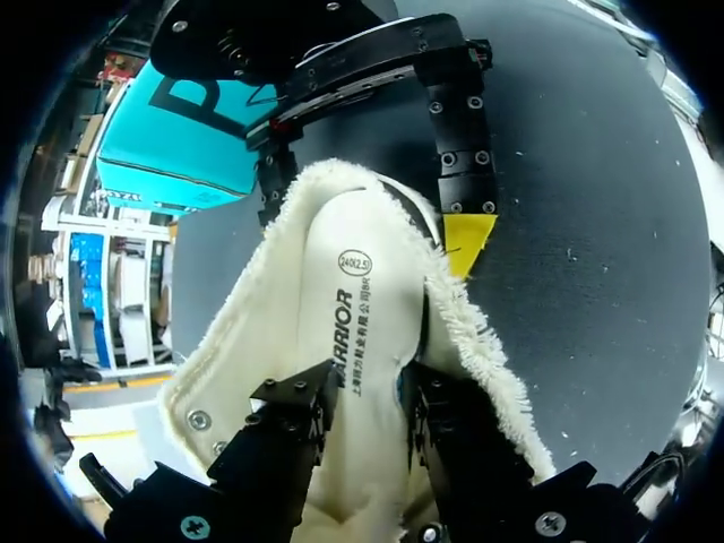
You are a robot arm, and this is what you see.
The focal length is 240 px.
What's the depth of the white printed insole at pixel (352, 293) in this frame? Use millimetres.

About 102 millimetres from the camera.

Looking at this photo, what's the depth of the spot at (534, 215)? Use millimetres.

Roughly 87 millimetres.

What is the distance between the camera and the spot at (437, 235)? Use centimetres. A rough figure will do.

9 centimetres.

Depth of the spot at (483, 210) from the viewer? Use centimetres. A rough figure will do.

Close to 7 centimetres.

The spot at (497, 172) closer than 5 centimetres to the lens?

No

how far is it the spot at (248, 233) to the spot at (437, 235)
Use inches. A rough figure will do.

Close to 7 inches.

